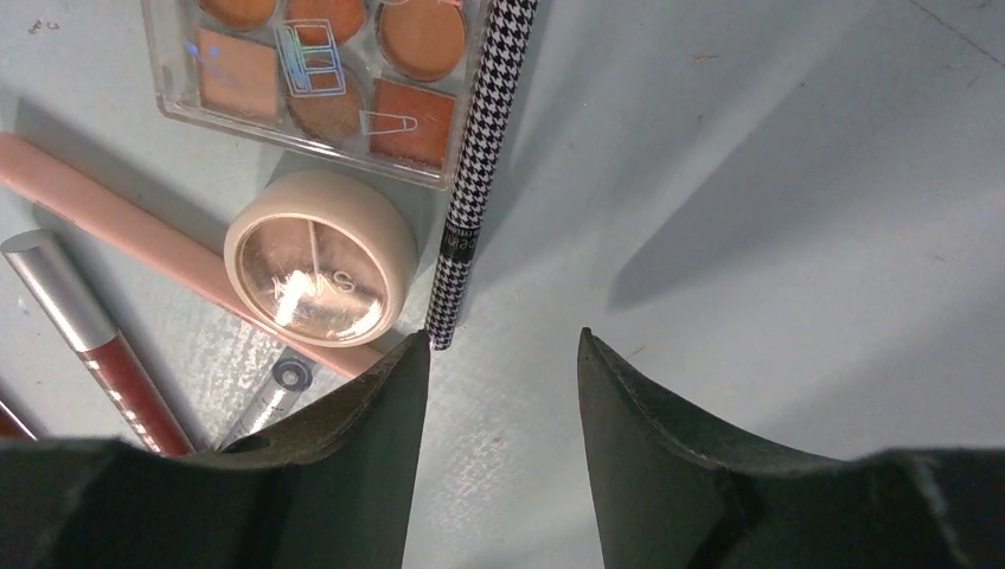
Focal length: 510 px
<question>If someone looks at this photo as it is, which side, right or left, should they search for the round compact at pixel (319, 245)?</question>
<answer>left</answer>
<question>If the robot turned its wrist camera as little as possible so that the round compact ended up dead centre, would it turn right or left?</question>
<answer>left</answer>
